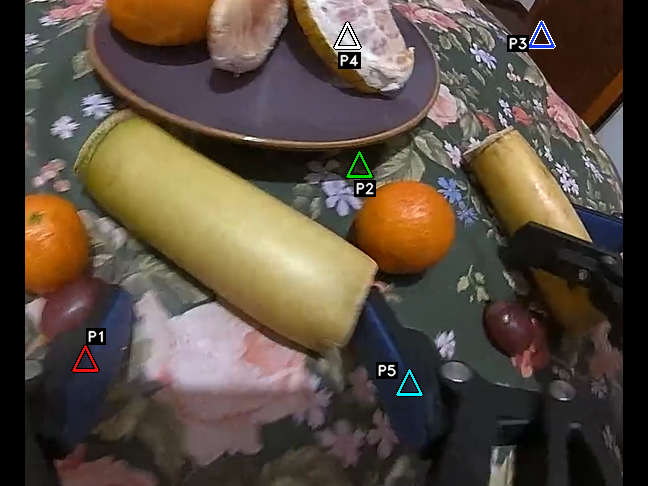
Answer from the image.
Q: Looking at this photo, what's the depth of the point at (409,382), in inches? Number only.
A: 3.2
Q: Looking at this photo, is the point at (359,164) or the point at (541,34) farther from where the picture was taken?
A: point at (541,34)
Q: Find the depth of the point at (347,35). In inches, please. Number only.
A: 6.8
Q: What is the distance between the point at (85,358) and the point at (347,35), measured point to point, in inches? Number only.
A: 6.9
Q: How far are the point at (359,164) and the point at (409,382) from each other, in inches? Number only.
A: 4.7
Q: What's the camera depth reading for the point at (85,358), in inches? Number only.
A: 3.0
